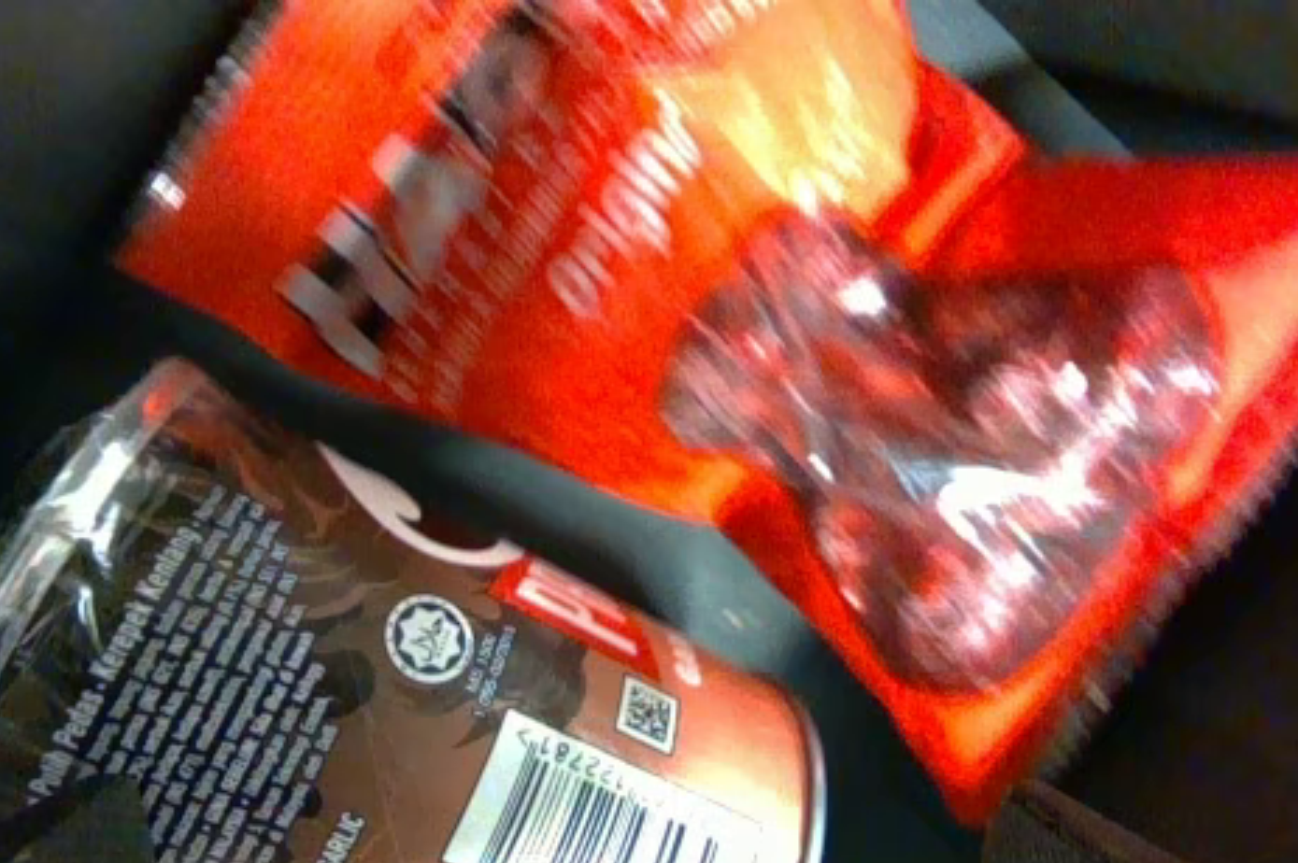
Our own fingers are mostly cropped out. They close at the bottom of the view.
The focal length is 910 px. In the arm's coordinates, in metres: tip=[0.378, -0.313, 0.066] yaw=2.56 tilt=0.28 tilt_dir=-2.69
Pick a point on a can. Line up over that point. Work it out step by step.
Can: pixel (480, 797)
Spot straight below the gripper: (535, 771)
Gap right in the picture: about -0.006 m
Gap up in the picture: about -0.002 m
Picture right, in the arm's axes = (cos(yaw), sin(yaw)) = (cos(2.56), sin(2.56)) = (-0.836, 0.549)
Picture up, in the arm's axes = (-sin(yaw), cos(yaw)) = (-0.549, -0.836)
Move = gap right * picture right + gap up * picture up = -0.006 * (-0.836, 0.549) + (-0.002) * (-0.549, -0.836) = (0.006, -0.002) m
Goal = tip + move = (0.378, -0.313) + (0.006, -0.002) = (0.384, -0.315) m
Length of the move = sqrt(0.006^2 + (-0.002)^2) = 0.006 m
Lined up already (within 0.02 m)? 0.006 < 0.02, so yes
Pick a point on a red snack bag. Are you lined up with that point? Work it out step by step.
Red snack bag: pixel (649, 233)
Spot straight below the gripper: (535, 771)
Gap right in the picture: about 0.015 m
Gap up in the picture: about 0.061 m
Picture right, in the arm's axes = (cos(yaw), sin(yaw)) = (cos(2.56), sin(2.56)) = (-0.836, 0.549)
Picture up, in the arm's axes = (-sin(yaw), cos(yaw)) = (-0.549, -0.836)
Move = gap right * picture right + gap up * picture up = 0.015 * (-0.836, 0.549) + 0.061 * (-0.549, -0.836) = (-0.046, -0.043) m
Goal = tip + move = (0.378, -0.313) + (-0.046, -0.043) = (0.332, -0.356) m
Length of the move = sqrt((-0.046)^2 + (-0.043)^2) = 0.063 m
Lined up (within 0.02 m)? 0.063 >= 0.02, so no
